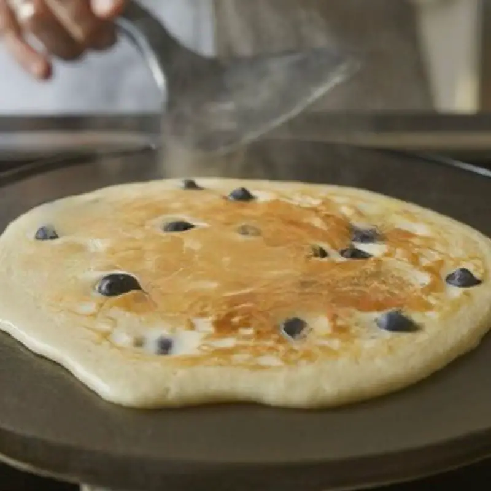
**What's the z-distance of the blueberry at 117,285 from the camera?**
0.443 m

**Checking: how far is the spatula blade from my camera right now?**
0.594 m

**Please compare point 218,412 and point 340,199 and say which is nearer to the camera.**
point 218,412

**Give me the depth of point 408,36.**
0.768 m

